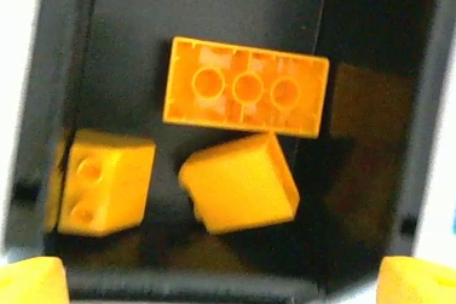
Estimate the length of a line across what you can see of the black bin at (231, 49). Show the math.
Actual span ~ 11.6 cm
Edges: (37, 19), (443, 82)
Span in the image = sqrt((443 - 37)**2 + (82 - 19)**2) = 411 px
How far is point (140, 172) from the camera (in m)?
0.183
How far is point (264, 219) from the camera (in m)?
0.191
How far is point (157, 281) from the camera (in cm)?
16.5
